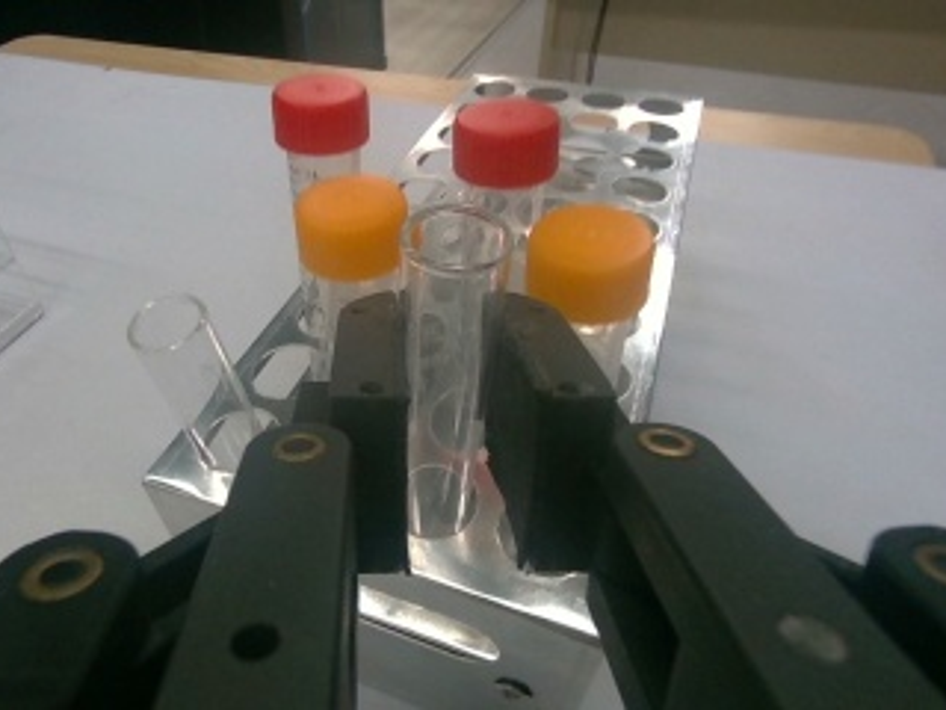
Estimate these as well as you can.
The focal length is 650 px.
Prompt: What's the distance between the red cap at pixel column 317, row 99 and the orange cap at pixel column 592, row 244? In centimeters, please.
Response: Approx. 6.8 centimeters

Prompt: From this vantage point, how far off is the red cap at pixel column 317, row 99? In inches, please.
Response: Approx. 5.3 inches

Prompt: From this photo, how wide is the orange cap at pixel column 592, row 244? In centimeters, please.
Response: Approx. 2.0 centimeters

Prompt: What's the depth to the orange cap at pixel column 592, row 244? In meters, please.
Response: Approx. 0.104 meters

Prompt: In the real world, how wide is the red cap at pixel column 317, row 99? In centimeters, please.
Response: Approx. 2.0 centimeters

